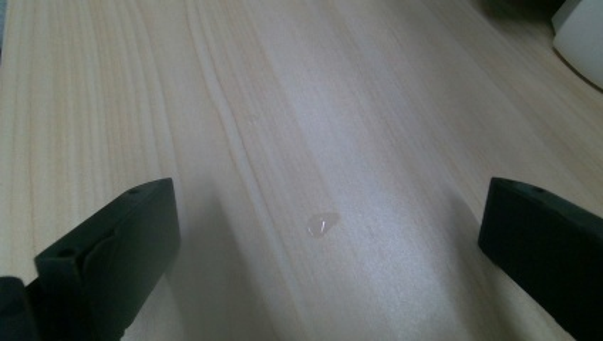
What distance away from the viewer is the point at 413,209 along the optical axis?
0.333ft

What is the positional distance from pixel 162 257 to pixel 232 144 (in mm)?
50

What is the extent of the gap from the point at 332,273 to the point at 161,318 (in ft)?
0.165

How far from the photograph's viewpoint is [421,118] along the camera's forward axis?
0.388 ft

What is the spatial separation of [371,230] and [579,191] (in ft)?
0.240

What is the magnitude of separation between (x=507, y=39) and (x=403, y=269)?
4.63 inches

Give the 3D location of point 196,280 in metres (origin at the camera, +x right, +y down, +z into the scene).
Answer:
(-0.031, 0.033, 0.092)

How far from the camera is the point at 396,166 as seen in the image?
0.109 m

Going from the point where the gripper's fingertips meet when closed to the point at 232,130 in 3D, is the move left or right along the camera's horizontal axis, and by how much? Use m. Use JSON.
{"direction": "left", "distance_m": 0.035}

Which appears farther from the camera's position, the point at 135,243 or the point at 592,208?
the point at 592,208

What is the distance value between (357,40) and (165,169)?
9.8 cm

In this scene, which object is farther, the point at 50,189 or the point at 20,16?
the point at 20,16

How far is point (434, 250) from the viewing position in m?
0.095

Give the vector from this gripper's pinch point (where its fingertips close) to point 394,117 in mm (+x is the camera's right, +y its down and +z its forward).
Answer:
(27, -27, 6)

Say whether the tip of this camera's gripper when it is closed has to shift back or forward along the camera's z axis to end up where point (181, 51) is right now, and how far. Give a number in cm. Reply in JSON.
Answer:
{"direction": "forward", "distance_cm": 2.2}

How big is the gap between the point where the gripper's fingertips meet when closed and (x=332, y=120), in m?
0.027

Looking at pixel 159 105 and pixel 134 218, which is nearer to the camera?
pixel 134 218

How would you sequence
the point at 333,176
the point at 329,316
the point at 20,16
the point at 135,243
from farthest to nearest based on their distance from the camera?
the point at 20,16
the point at 333,176
the point at 329,316
the point at 135,243

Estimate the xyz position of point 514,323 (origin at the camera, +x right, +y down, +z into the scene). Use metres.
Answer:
(0.060, 0.043, 0.086)

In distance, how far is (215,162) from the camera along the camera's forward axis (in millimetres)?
110

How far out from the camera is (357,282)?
0.091 metres

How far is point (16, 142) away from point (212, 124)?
0.072m

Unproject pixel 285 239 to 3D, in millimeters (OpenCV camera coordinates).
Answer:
(-5, 22, 97)

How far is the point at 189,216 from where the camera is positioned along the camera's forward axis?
0.101 m

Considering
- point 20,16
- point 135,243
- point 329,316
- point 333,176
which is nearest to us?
point 135,243

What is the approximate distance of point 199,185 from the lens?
0.347 feet

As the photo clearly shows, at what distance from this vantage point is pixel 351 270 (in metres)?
0.093
